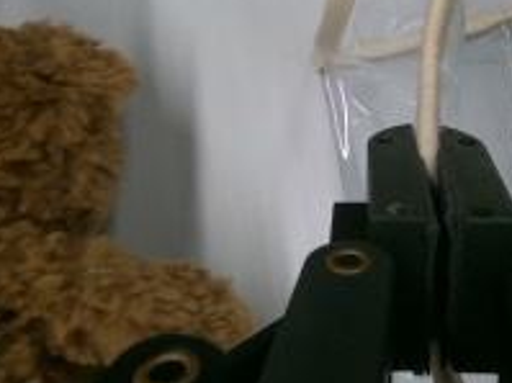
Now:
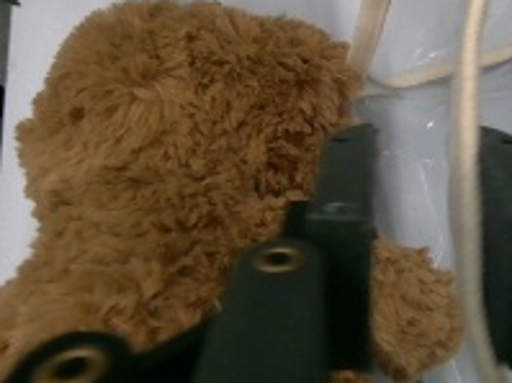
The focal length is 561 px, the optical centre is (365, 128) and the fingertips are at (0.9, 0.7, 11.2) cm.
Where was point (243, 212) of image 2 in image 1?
out of view
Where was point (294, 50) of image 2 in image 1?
[31, 66]
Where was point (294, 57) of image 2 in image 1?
[29, 76]
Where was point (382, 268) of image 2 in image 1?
[103, 296]
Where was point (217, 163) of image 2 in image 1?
out of view
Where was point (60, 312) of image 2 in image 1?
out of view
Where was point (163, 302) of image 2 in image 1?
out of view
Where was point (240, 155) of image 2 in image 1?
out of view
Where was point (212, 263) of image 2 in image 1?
out of view
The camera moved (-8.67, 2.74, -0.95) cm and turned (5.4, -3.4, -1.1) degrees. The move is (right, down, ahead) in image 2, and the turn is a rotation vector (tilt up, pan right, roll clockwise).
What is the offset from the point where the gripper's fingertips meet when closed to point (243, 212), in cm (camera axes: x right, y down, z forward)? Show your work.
Same point in image 1: out of view, so can't triangulate
Depth: about 19.0 cm
Right of the camera = (x - centre x) * depth / focal length = (243 - 365) * 19.0 / 561 = -4.1 cm
Down from the camera = (y - centre y) * depth / focal length = (212 - 128) * 19.0 / 561 = 2.8 cm
From the fingertips = (right, down, depth) - fingertips = (-4.1, 2.8, 19.0) - (0.9, 0.7, 11.2) = (-5.0, 2.1, 7.8) cm
Between the fingers? no
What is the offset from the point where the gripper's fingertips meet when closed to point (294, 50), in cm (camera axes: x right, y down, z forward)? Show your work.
Same point in image 1: (31, 66)
Lens distortion: small
Corrected for the turn = (31, 66) rotated by (-5.4, 3.4, 1.1) degrees = (77, 114)
Shift in x = 77 - 294 = -217 px
Pixels from centre = 77 - 365 = -288 px
Depth = (focal length * move right - pixels from centre * move ahead) / shift = (561 * (-8.67) - (-288) * (-0.95)) / (-217) = (-4863.87 - 273.6) / (-217) = -5137.47 / (-217) = 23.7 cm
Right of the camera = (x - centre x) * depth / focal length = (294 - 365) * 23.7 / 561 = -3.0 cm
Down from the camera = (y - centre y) * depth / focal length = (50 - 128) * 23.7 / 561 = -3.3 cm
From the fingertips = (right, down, depth) - fingertips = (-3.0, -3.3, 23.7) - (0.9, 0.7, 11.2) = (-3.9, -4.0, 12.5) cm
Between the fingers? no
